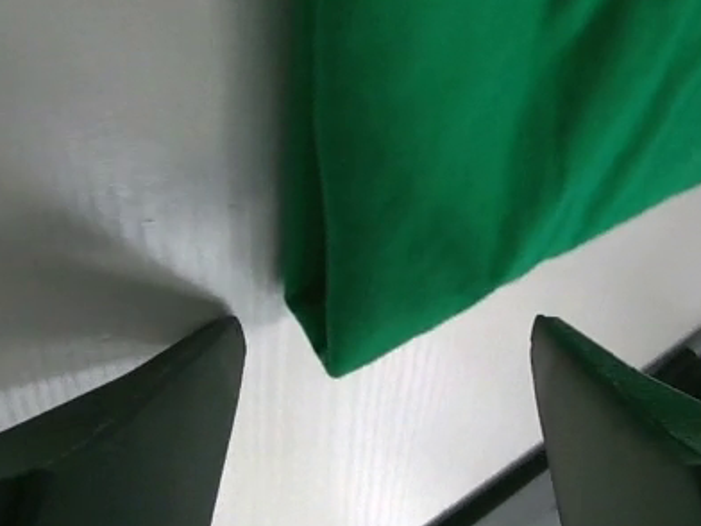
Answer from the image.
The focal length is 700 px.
The surface at (446, 473) vs the surface at (84, 303): is the first one nearer the camera?

no

Taking depth into account, what's the distance between the surface at (235, 374) and the surface at (261, 251)? Roughly is fine.

3 cm

Need depth of the surface at (261, 251) from the camera. Roughly is fine.

14 cm

Which is the far one, the surface at (245, 258) or the surface at (24, 9)?

the surface at (245, 258)

what is distance of the surface at (235, 374) to the camera
Roughly is fine.

15 cm

what is distance between the surface at (24, 9) and the surface at (84, 303)
Roughly is fine.

5 cm

